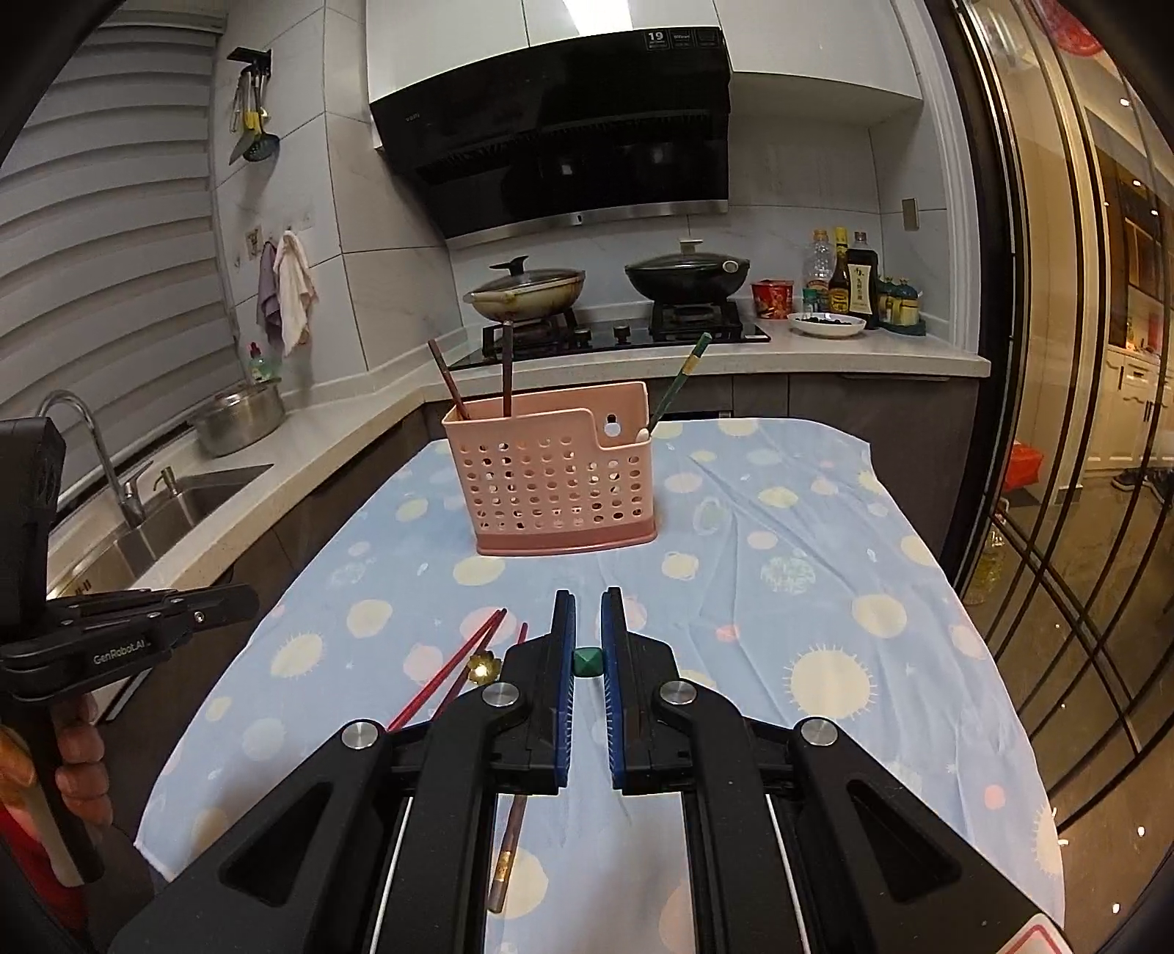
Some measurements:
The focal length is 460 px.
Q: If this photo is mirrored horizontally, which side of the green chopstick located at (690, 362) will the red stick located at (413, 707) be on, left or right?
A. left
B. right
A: B
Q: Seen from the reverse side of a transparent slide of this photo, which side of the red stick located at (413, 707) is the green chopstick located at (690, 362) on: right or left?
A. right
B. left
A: B
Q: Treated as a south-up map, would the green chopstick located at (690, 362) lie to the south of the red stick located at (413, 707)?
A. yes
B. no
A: A
